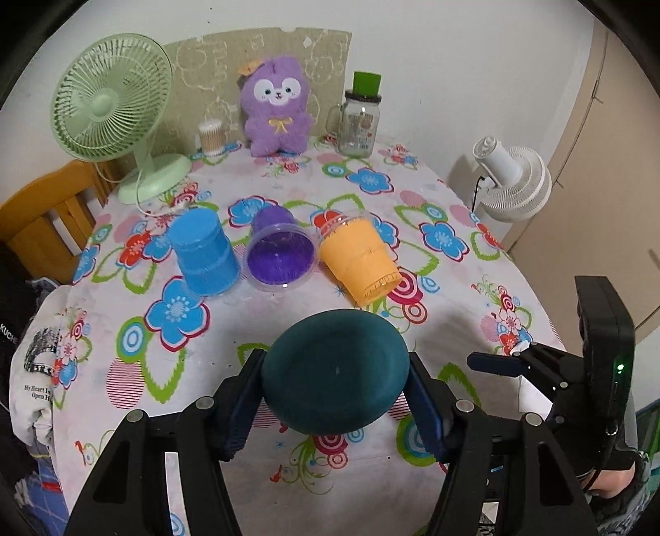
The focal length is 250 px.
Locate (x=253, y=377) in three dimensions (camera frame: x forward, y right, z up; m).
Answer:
(0.093, -0.031, -0.036)

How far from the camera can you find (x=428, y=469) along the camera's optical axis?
0.575 ft

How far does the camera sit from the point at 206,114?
0.411 metres

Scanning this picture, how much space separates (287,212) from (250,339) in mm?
147

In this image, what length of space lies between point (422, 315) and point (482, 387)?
4.31 inches

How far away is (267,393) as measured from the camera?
9.4 centimetres

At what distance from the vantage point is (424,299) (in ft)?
0.936

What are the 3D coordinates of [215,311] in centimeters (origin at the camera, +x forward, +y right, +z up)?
(25.0, -12.5, -2.5)

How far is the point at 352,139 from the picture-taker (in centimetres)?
44.6

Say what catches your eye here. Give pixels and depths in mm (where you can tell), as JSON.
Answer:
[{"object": "white fan", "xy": [513, 182], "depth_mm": 581}, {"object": "glass jar", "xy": [358, 124]}, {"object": "purple plush", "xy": [278, 111], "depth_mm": 390}, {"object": "wooden chair", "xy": [45, 210]}, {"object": "dark teal cup", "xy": [335, 373], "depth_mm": 94}, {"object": "blue cup", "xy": [204, 252], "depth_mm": 213}]

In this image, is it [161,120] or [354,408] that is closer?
[354,408]

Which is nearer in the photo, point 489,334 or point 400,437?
point 400,437

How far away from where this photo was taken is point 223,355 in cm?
22.4

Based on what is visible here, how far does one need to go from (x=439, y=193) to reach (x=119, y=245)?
57.4cm

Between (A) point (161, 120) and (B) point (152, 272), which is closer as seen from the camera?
(B) point (152, 272)

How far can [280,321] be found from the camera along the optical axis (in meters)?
0.252

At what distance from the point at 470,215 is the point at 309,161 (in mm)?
328

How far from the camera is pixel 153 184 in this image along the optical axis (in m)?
0.357
